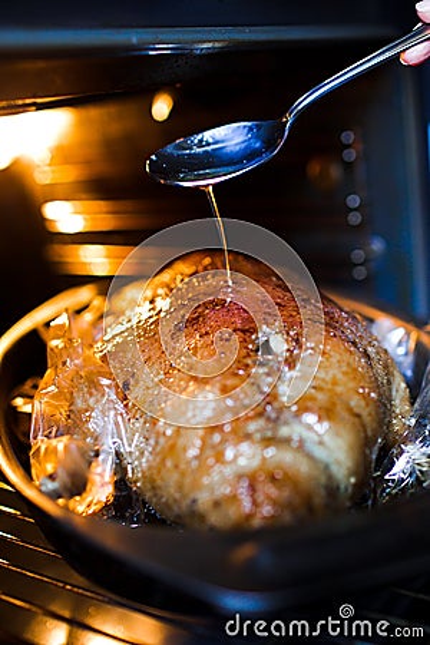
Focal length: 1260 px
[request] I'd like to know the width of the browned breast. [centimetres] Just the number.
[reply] 12.9
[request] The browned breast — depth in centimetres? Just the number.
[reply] 52.5
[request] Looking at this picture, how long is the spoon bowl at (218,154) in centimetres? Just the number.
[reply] 6.8
